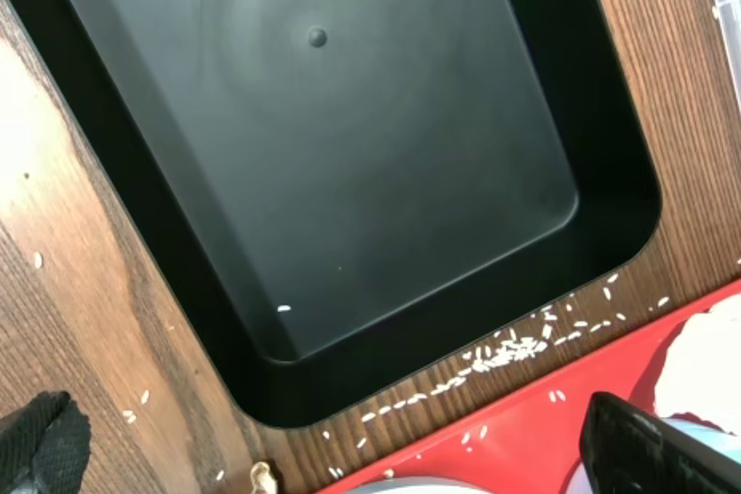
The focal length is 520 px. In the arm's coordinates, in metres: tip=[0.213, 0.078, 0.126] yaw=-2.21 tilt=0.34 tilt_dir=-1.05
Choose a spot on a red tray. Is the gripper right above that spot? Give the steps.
Red tray: at (519, 464)
Spot straight below the gripper: (288, 269)
Offset right in the picture: about 0.117 m
Offset up in the picture: about -0.104 m
Picture right, in the arm's axes = (cos(yaw), sin(yaw)) = (cos(-2.21), sin(-2.21)) = (-0.597, -0.803)
Picture up, in the arm's axes = (-sin(yaw), cos(yaw)) = (0.803, -0.597)
Move = offset right * picture right + offset up * picture up = 0.117 * (-0.597, -0.803) + (-0.104) * (0.803, -0.597) = (-0.153, -0.032) m
Target = tip + move = (0.213, 0.078) + (-0.153, -0.032) = (0.060, 0.046) m
Distance to move = sqrt((-0.153)^2 + (-0.032)^2) = 0.156 m
Lined up (within 0.02 m)? 0.156 >= 0.02, so no
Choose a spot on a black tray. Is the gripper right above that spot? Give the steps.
Black tray: at (353, 109)
Spot straight below the gripper: (288, 269)
Offset right in the picture: about 0.028 m
Offset up in the picture: about 0.069 m
Picture right, in the arm's axes = (cos(yaw), sin(yaw)) = (cos(-2.21), sin(-2.21)) = (-0.597, -0.803)
Picture up, in the arm's axes = (-sin(yaw), cos(yaw)) = (0.803, -0.597)
Move = offset right * picture right + offset up * picture up = 0.028 * (-0.597, -0.803) + 0.069 * (0.803, -0.597) = (0.039, -0.064) m
Target = tip + move = (0.213, 0.078) + (0.039, -0.064) = (0.252, 0.014) m
Distance to move = sqrt(0.039^2 + (-0.064)^2) = 0.075 m
Lined up (within 0.02 m)? 0.075 >= 0.02, so no
